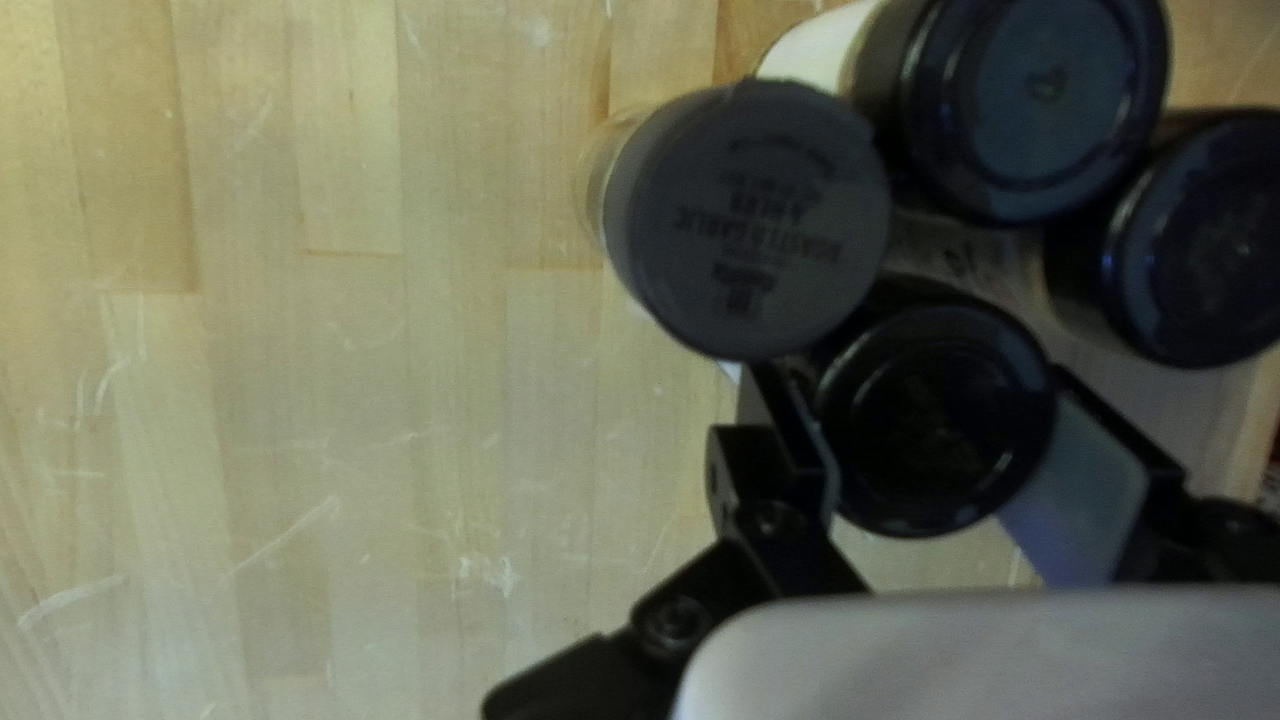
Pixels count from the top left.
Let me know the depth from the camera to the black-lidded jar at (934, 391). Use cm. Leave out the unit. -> 14.1
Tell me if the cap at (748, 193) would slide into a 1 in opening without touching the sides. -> No.
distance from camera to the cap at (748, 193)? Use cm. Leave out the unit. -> 12.5
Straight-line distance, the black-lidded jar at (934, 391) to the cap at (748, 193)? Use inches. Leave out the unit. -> 1.9
